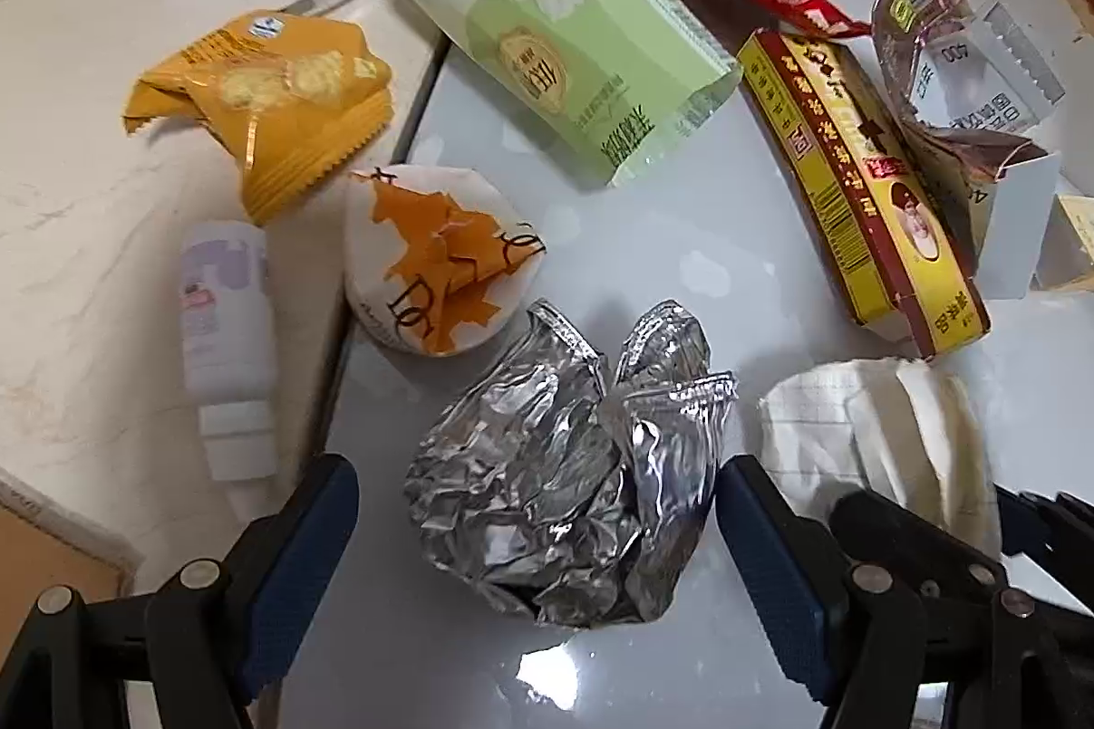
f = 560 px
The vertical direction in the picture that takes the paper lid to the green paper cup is up.
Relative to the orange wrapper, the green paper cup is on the right in the image.
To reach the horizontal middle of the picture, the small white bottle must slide right.
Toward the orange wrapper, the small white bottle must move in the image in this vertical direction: up.
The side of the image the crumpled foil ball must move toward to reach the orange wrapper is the left.
